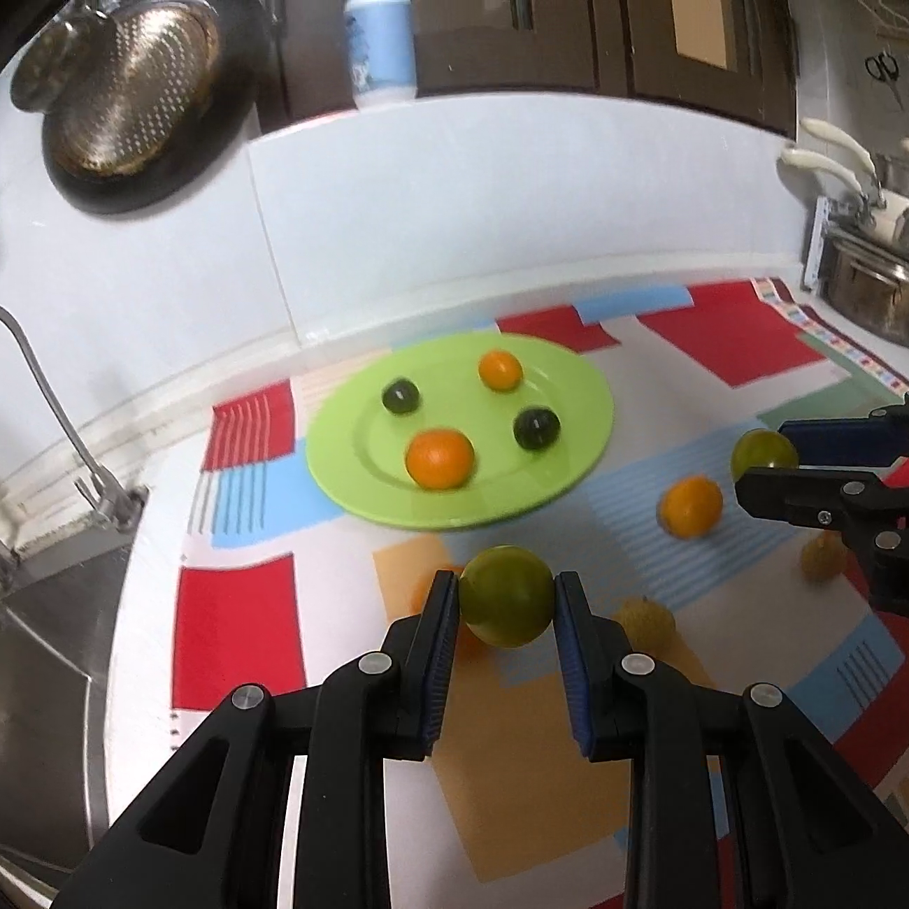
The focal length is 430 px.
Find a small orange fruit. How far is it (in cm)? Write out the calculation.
Location: (438, 456)
Opposite edges: (405, 459), (474, 459)
Size in the image = 474 - 405 = 69 px
Actual size ≈ 4.0 cm
Depth = focal length · actual size / size in the image = 430 · 4.0 / 69 = 24.9 cm
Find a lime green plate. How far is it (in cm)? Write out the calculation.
Location: (356, 443)
Opposite edges: (309, 469), (609, 393)
Size in the image = √((609 - 309)² + (469 - 393)²) = 309 px
Actual size ≈ 21.2 cm
Depth = focal length · actual size / size in the image = 430 · 21.2 / 309 = 29.5 cm
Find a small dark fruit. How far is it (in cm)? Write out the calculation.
Location: (535, 427)
Opposite edges: (513, 428), (560, 428)
Size in the image = 560 - 513 = 47 px
Actual size ≈ 2.9 cm
Depth = focal length · actual size / size in the image = 430 · 2.9 / 47 = 26.5 cm
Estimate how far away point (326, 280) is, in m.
0.335
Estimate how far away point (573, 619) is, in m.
0.092
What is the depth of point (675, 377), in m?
0.342
